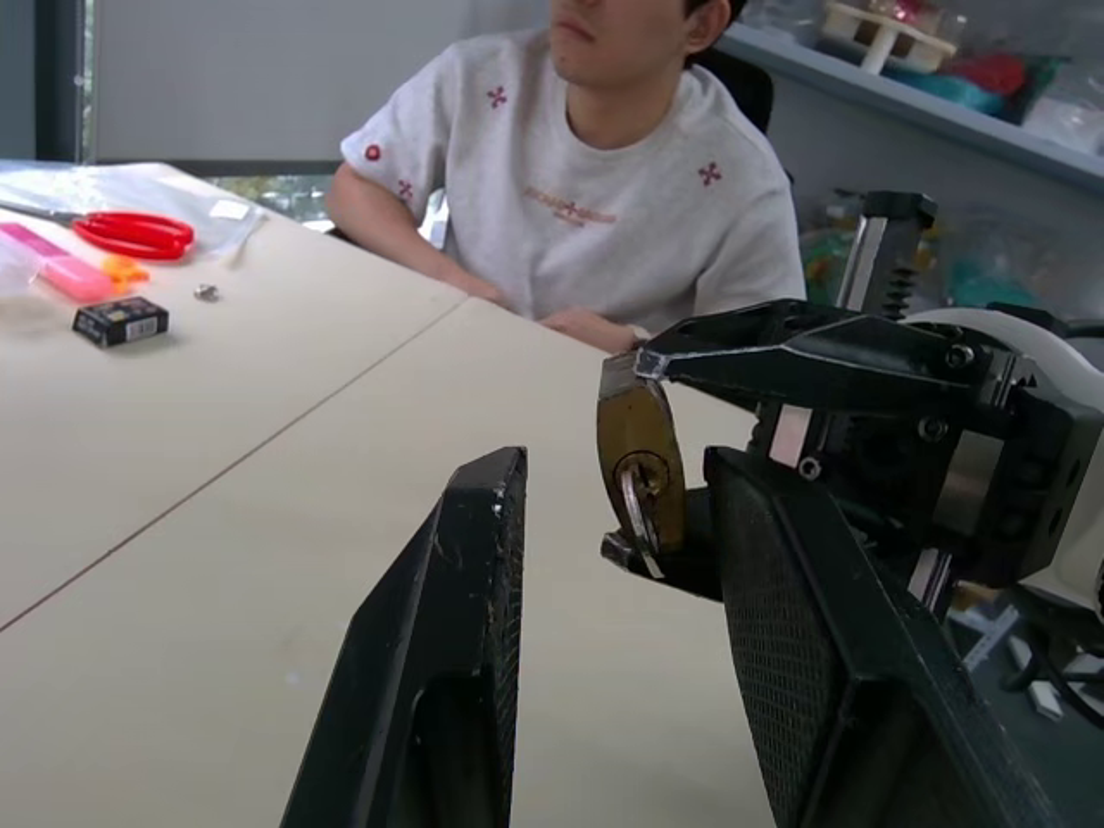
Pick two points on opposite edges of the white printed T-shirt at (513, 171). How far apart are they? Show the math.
Actual size ≈ 56.5 cm
Opposite edges: (344, 153), (790, 203)
Size in pixels = √((790 - 344)² + (203 - 153)²) = 449 px
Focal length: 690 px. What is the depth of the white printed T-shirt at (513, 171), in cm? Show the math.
Distance from the camera = focal length · actual size / size in pixels = 690 · 56.5 / 449 = 86.8 cm
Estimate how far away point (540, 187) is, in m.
0.839
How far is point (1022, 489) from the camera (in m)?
0.123
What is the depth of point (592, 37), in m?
0.709
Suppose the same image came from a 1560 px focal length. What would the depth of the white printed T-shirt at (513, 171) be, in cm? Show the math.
Distance from the camera = focal length · actual size / size in pixels = 1560 · 56.5 / 449 = 196.3 cm
